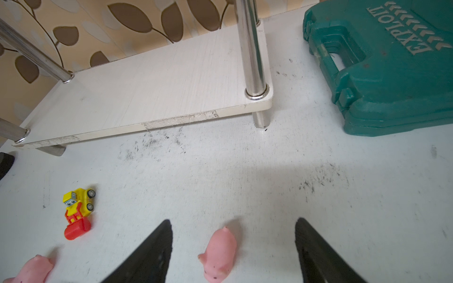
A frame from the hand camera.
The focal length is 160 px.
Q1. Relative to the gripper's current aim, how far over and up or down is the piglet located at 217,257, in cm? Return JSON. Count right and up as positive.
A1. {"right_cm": -1.4, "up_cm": -8.9}

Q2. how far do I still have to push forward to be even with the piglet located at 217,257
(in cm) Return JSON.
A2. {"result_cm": 3.3}

